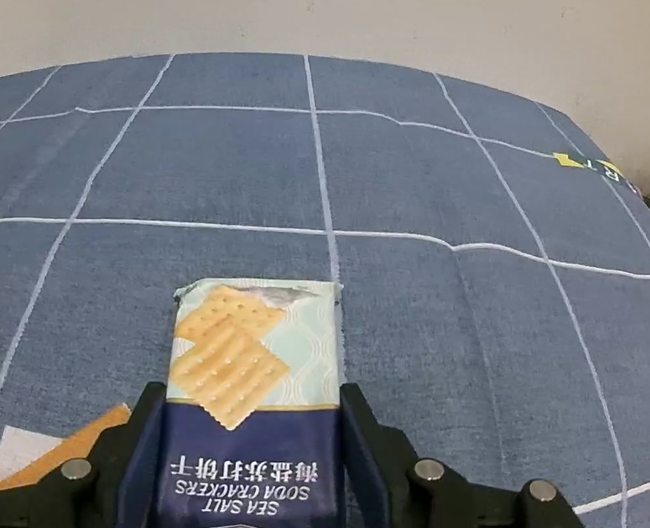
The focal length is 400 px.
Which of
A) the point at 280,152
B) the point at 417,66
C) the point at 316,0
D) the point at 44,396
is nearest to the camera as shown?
the point at 44,396

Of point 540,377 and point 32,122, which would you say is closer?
point 540,377

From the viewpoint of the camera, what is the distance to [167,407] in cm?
10.0

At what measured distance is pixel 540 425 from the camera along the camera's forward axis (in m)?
0.13

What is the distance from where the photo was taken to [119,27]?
30.5 cm

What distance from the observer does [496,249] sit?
0.20m

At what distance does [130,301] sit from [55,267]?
0.04 meters

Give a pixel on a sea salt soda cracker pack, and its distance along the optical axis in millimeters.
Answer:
(251,422), 101 millimeters

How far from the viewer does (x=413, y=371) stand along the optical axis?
141 mm

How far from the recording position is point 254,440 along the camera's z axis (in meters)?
0.10

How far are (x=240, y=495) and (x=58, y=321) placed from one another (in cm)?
10.1

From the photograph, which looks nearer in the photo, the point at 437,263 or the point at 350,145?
the point at 437,263

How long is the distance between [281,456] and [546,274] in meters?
0.17

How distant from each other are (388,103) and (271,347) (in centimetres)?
24.3

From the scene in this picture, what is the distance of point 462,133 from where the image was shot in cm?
28.4

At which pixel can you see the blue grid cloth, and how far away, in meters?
[454,331], 0.156 meters

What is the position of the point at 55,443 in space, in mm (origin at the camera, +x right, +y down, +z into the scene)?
(-86, 59, 99)

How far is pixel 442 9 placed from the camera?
32.0 cm

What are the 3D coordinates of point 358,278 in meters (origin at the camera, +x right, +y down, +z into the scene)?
(0.014, 0.006, 0.168)
